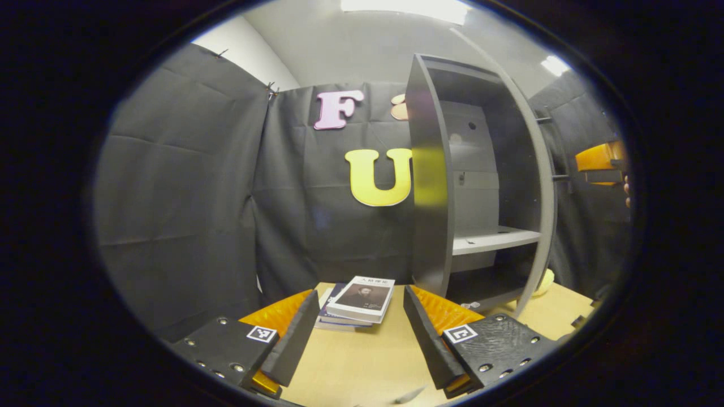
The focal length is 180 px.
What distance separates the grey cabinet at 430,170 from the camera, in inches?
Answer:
17.9 inches
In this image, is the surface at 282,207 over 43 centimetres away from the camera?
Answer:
yes
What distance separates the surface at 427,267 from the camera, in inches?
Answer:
18.7 inches
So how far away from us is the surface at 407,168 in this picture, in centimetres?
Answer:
82.4 centimetres
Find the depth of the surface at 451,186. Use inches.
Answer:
13.5 inches
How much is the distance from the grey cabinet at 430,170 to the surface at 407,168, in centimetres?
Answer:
38.2 centimetres
